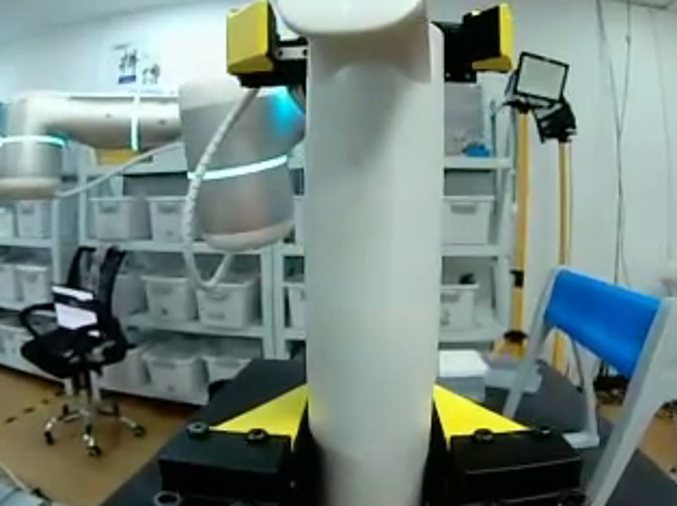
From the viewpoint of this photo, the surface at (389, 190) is 0.08 metres away.
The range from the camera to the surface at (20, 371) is 2.63 metres.
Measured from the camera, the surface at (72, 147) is 2.49 metres away.
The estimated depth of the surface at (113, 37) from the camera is 2.82 metres.
